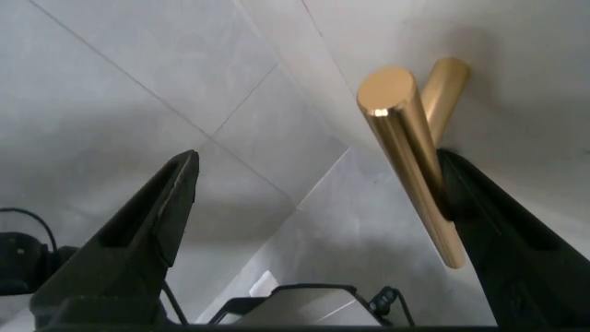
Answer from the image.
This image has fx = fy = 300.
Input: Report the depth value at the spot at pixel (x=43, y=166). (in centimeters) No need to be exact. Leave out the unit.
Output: 51
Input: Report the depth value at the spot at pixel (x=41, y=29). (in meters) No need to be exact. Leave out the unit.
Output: 0.40
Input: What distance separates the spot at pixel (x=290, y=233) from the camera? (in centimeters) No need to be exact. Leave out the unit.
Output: 90
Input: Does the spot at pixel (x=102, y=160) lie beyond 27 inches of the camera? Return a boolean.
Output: False
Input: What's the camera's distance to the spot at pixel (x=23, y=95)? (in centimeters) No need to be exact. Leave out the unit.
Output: 43
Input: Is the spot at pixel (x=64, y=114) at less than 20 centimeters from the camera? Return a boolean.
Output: False
